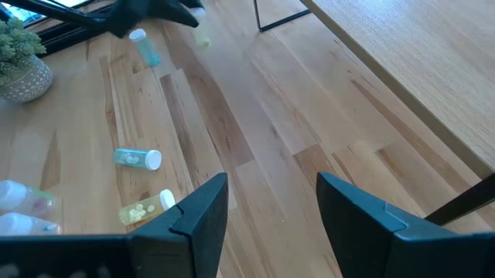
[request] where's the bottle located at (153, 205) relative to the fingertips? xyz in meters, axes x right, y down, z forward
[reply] (-0.133, 0.064, 0.199)
